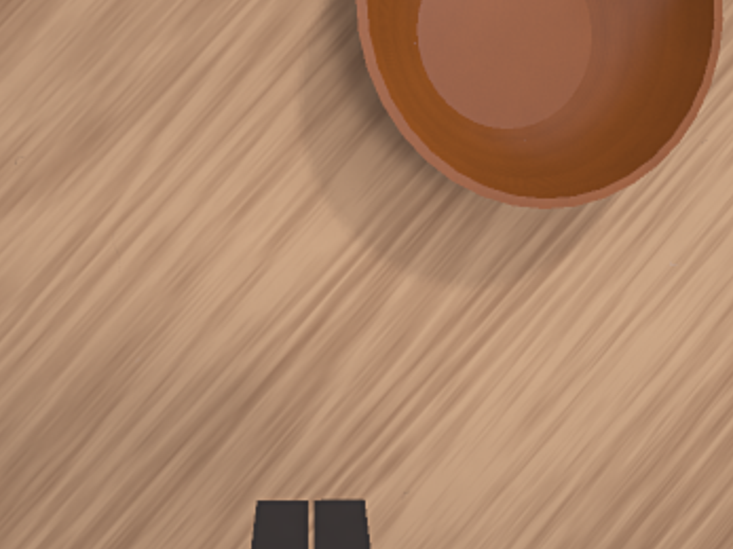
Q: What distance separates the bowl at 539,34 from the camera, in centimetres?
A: 26.4 cm.
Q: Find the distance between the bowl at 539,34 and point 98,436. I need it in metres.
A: 0.193 m.
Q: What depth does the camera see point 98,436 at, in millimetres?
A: 237 mm.
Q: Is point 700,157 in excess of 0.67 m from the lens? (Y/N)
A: N.
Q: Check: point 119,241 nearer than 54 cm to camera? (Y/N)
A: Y.
